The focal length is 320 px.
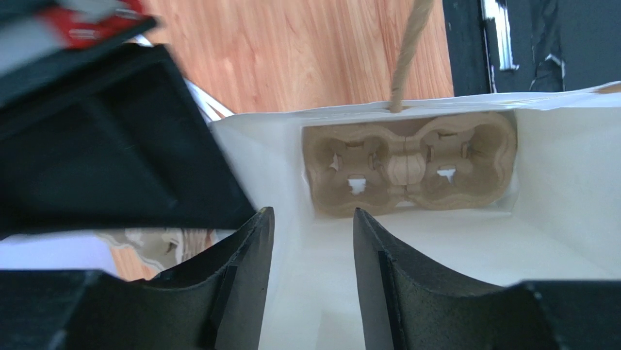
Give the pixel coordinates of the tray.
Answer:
(408, 164)

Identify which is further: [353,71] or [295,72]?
[295,72]

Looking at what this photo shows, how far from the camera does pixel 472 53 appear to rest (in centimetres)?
34.7

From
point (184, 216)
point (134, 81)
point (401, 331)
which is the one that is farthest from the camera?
point (184, 216)

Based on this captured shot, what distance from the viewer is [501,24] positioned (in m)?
0.33

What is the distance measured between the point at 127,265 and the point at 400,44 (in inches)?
24.97

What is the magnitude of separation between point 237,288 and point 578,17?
0.39 m

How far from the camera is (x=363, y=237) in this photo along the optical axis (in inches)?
4.77

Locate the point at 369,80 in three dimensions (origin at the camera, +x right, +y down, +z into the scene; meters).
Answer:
(0.069, -0.121, 0.392)

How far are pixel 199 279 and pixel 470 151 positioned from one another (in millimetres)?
352

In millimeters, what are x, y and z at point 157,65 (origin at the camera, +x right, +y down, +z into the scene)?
(-48, -34, 95)

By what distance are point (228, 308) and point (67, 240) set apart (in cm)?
71.5

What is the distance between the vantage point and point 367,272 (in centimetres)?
11.3

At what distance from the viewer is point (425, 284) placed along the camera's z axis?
2.56 inches

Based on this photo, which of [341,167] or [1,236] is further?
[341,167]

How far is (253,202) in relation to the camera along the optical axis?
13.4 centimetres

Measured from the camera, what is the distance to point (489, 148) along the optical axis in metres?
0.34

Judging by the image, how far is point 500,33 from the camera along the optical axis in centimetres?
32.9
